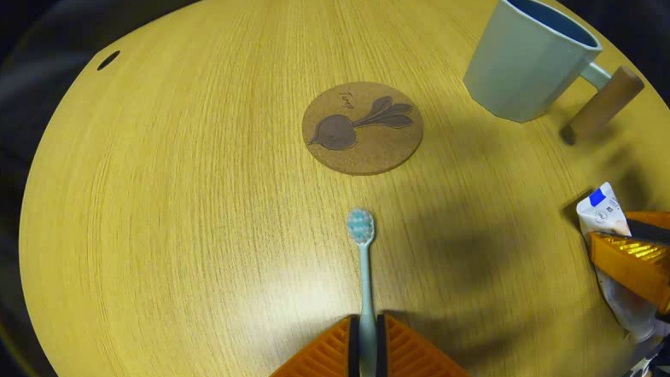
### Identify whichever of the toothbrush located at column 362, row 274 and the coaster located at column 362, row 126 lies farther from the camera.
coaster

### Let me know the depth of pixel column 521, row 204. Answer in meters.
0.141

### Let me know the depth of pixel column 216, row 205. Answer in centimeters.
16.2

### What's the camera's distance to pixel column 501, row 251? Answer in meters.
0.132

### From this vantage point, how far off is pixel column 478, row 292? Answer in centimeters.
12.5

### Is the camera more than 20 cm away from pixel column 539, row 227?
No

